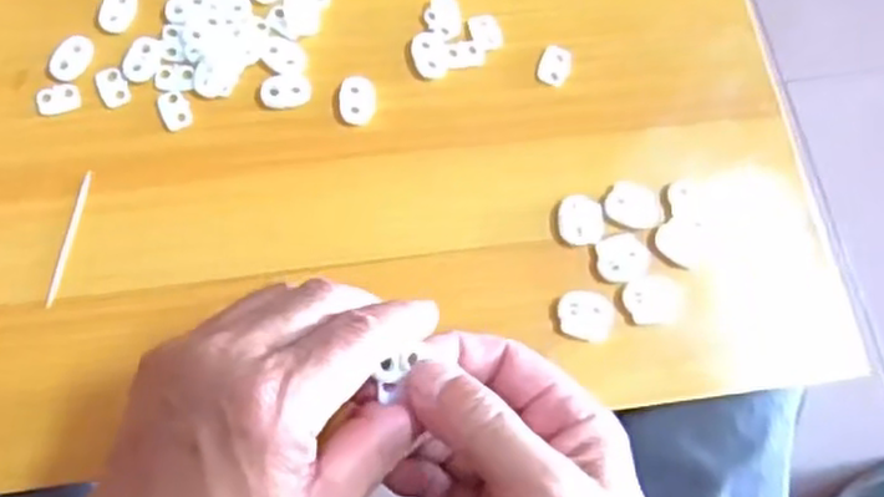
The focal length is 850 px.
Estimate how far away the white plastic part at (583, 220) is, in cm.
37.7
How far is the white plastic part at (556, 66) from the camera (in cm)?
40.5
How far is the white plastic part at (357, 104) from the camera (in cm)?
39.4
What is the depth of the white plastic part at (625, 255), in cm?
37.2
